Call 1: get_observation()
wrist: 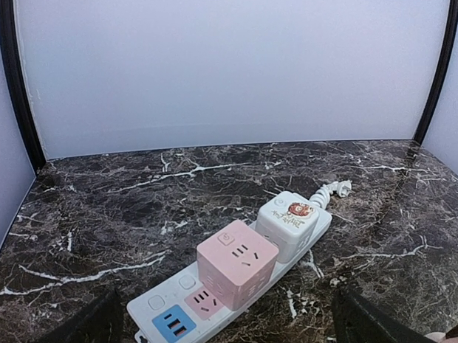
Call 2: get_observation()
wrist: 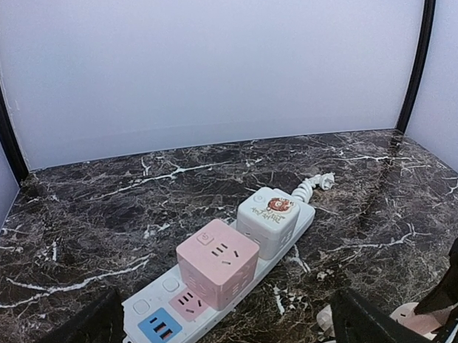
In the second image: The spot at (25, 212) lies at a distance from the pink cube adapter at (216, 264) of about 39.0 centimeters.
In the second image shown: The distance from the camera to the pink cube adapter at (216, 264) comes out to 21.4 centimeters.
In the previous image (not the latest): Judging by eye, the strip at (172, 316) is 22.4 centimeters from the camera.
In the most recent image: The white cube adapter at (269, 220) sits 26.2 centimeters from the camera.
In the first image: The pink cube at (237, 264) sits 21.8 centimeters from the camera.
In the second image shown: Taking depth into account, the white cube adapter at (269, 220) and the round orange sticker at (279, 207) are 2.4 centimeters apart.
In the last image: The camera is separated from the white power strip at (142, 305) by 22.9 centimeters.
